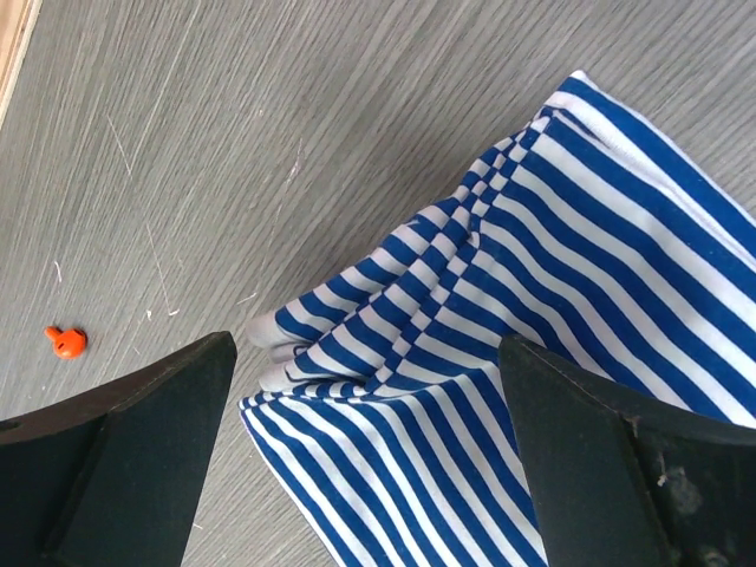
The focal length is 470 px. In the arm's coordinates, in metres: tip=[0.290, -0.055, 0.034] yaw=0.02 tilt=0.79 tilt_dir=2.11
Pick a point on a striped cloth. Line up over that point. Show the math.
Striped cloth: at (584, 239)
Spot straight below the gripper: (367, 343)
Error right in the image ≈ 0.062 m
Error up in the image ≈ 0.035 m
Image right, in the arm's axes = (cos(yaw), sin(yaw)) = (cos(0.02), sin(0.02)) = (1.000, 0.020)
Image up, in the arm's axes = (-sin(yaw), cos(yaw)) = (-0.020, 1.000)
Move = error right × image right + error up × image up = 0.062 × (1.000, 0.020) + 0.035 × (-0.020, 1.000) = (0.061, 0.036) m
Goal = tip + move = (0.290, -0.055) + (0.061, 0.036) = (0.351, -0.019) m
Distance to move = √(0.061² + 0.036²) = 0.071 m
Lined up before the move (within 0.02 m)? 0.071 ≥ 0.02, so no
